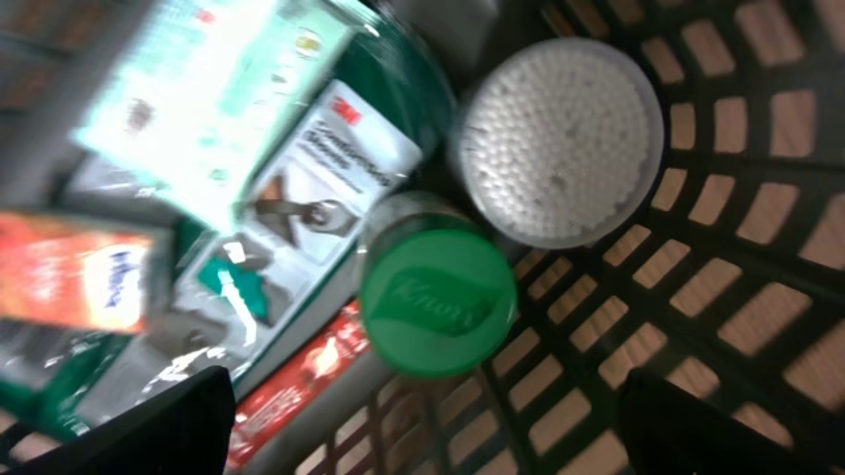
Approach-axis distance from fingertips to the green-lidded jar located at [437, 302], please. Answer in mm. The remaining forward travel before the fingers are even with the green-lidded jar located at [437, 302] is 70 millimeters.
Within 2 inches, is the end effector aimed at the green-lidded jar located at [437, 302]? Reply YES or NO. YES
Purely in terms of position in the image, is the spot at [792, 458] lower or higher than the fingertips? The spot at [792, 458] is lower in the image.
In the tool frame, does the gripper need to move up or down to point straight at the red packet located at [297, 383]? To aim directly at the red packet located at [297, 383], the end effector must shift, in its own frame, down.
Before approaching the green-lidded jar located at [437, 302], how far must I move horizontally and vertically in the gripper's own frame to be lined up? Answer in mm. The in-plane displacement from the gripper axis to the green-lidded jar located at [437, 302] amounts to 5 millimeters to the right and 25 millimeters down.
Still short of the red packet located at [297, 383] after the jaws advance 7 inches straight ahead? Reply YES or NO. NO
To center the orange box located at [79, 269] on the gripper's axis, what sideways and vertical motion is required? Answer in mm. To center the orange box located at [79, 269] on the tool axis, the gripper moves 158 millimeters to the left and 27 millimeters down.
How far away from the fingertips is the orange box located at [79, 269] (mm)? The straight-line distance between the gripper tips and the orange box located at [79, 269] is 188 millimeters.
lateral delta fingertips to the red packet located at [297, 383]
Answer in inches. Centering the tool tip on the red packet located at [297, 383] calls for a sideways translation of 3 inches to the left.
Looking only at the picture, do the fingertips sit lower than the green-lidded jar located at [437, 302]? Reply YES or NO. YES.
